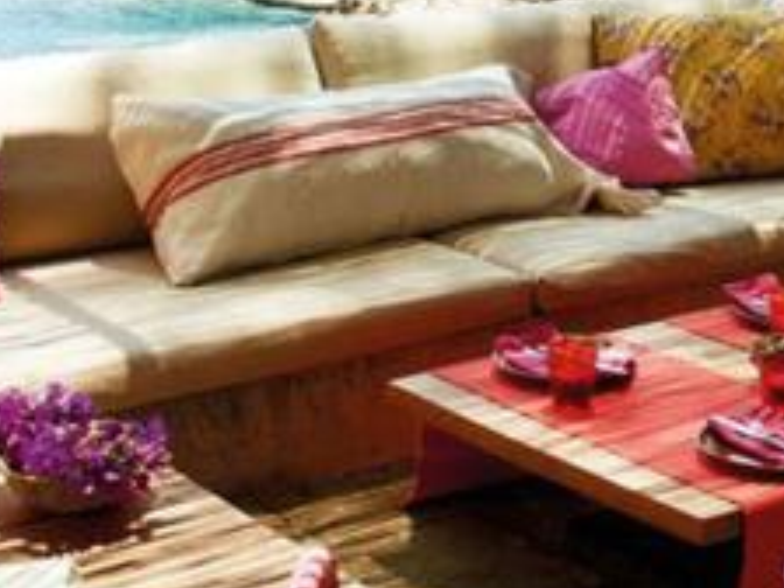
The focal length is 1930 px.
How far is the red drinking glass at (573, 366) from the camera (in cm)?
323.6
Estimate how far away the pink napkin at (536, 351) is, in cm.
338.5
